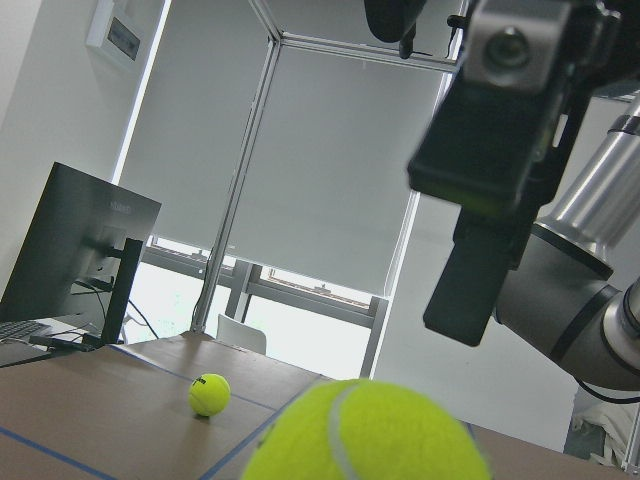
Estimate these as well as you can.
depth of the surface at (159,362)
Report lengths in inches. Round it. approximately 39 inches
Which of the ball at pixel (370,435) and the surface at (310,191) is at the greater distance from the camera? the surface at (310,191)
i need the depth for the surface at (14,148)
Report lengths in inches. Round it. approximately 81 inches
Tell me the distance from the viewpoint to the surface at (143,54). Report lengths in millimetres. approximately 2750 millimetres
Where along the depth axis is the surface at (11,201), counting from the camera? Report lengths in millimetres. approximately 2095 millimetres
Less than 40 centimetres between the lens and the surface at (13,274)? no
